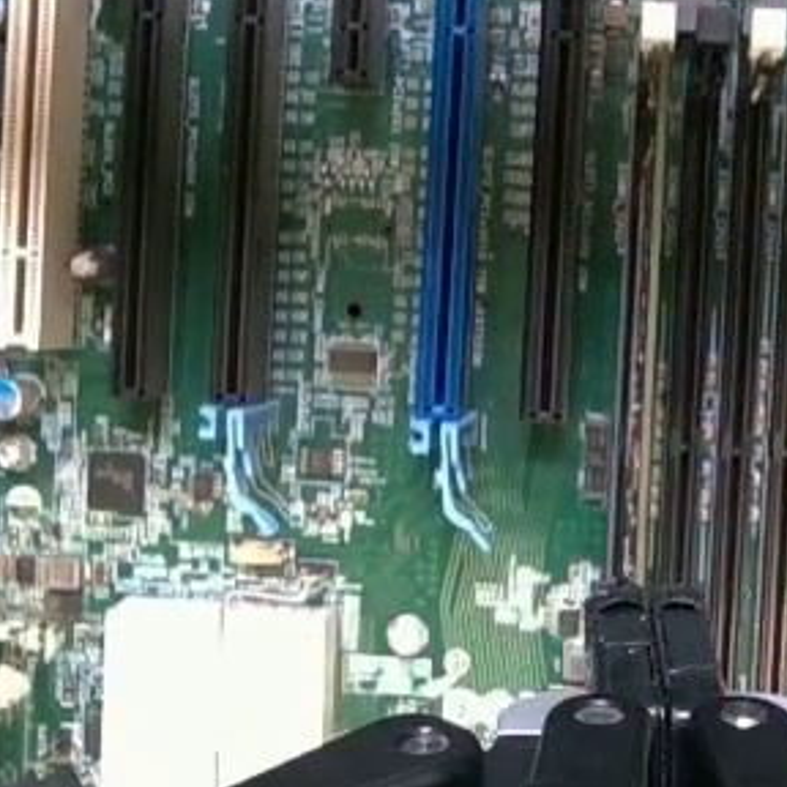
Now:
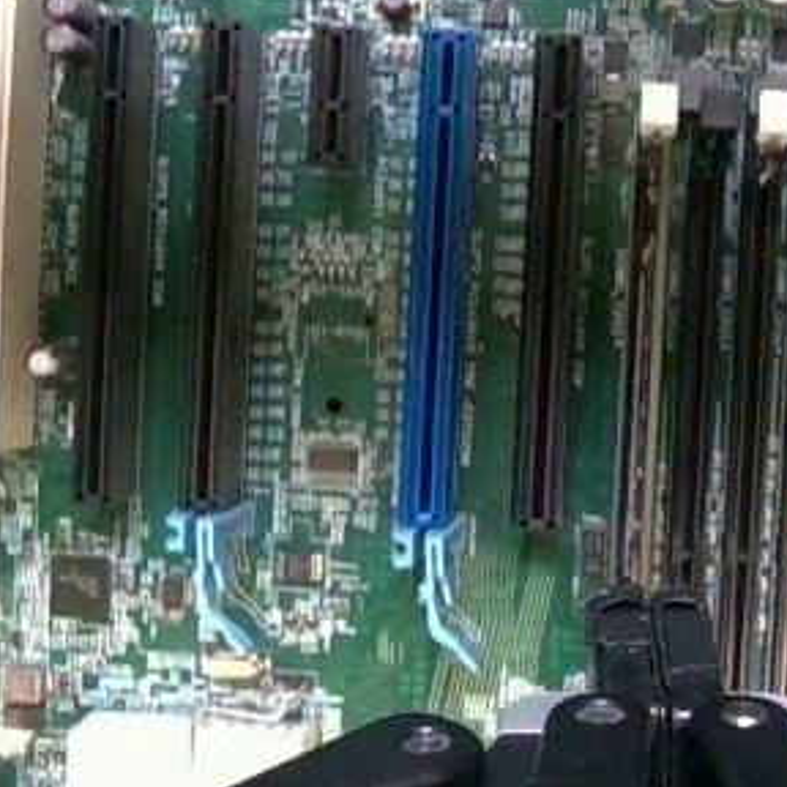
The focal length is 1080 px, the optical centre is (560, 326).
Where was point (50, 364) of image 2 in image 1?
[90, 267]
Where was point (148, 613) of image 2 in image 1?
[180, 506]
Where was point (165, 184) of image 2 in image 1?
[196, 104]
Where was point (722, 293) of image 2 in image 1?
[717, 205]
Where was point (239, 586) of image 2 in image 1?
[264, 478]
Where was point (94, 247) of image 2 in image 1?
[130, 159]
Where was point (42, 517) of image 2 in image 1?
[80, 415]
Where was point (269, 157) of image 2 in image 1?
[293, 77]
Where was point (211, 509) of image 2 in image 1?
[240, 403]
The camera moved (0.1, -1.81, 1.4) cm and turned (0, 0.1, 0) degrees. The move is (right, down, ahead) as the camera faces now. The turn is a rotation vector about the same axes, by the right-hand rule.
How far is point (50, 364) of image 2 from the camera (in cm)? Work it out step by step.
Match in image 1: (90, 267)
Lens distortion: small
With the camera's turn undone = (90, 267) rotated by (0, -0.1, 0) degrees = (88, 267)
Shift in y = 267 - 364 = -97 px
Pixels from centre = 267 - 326 = -59 px
Depth = (focal length × move down - pixels from centre × move ahead) / shift = (1080 × (-1.81) - (-59) × 1.4) / (-97) = (-1954.8 - (-82.6)) / (-97) = -1872.2 / (-97) = 19.3 cm
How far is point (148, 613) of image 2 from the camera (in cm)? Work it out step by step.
Match in image 1: (180, 506)
Lens distortion: small
With the camera's turn undone = (180, 506) rotated by (0, -0.1, 0) degrees = (178, 506)
Shift in y = 506 - 613 = -107 px
Pixels from centre = 506 - 326 = 180 px
Depth = (focal length × move down - pixels from centre × move ahead) / shift = (1080 × (-1.81) - 180 × 1.4) / (-107) = (-1954.8 - 252) / (-107) = -2206.8 / (-107) = 20.6 cm
